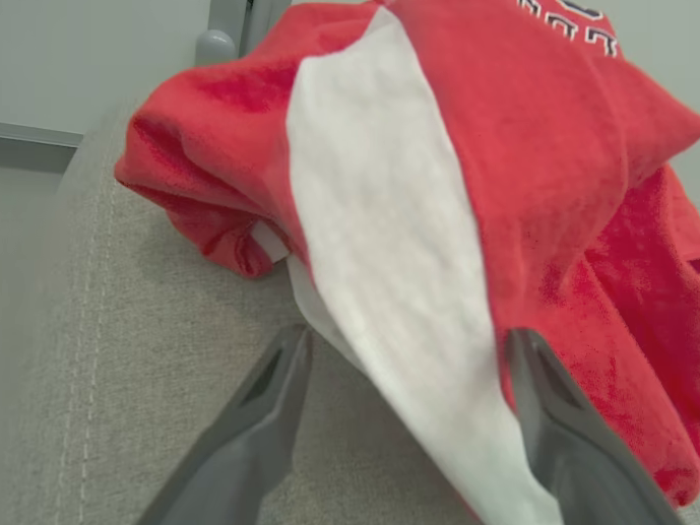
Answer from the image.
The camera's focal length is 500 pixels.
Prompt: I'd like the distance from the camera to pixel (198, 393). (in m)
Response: 0.17 meters.

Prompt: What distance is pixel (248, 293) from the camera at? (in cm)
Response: 20 centimeters.

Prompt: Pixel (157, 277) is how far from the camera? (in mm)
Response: 205 millimeters.

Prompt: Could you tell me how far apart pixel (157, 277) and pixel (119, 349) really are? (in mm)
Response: 33 millimeters.

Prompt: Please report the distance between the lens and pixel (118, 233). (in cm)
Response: 22 centimeters.

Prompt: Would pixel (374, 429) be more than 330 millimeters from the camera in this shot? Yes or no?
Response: No.

